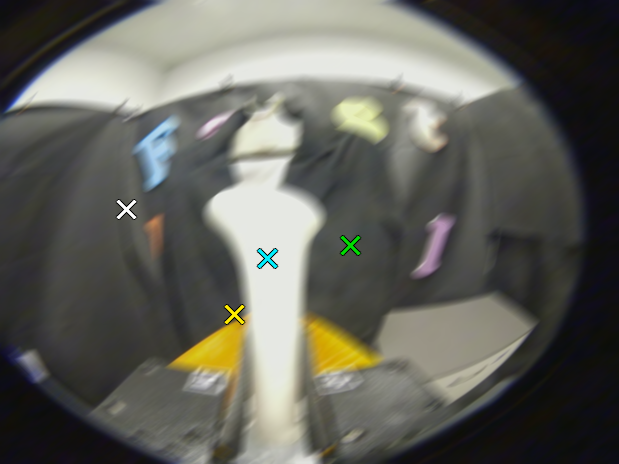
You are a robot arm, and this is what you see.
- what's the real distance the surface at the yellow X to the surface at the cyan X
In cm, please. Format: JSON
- {"value_cm": 24.8}
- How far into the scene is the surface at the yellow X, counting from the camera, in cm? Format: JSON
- {"value_cm": 30.6}
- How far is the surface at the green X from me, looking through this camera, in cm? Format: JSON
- {"value_cm": 30.7}
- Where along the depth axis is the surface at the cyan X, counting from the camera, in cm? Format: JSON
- {"value_cm": 12.5}
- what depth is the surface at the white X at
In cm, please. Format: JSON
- {"value_cm": 68.4}
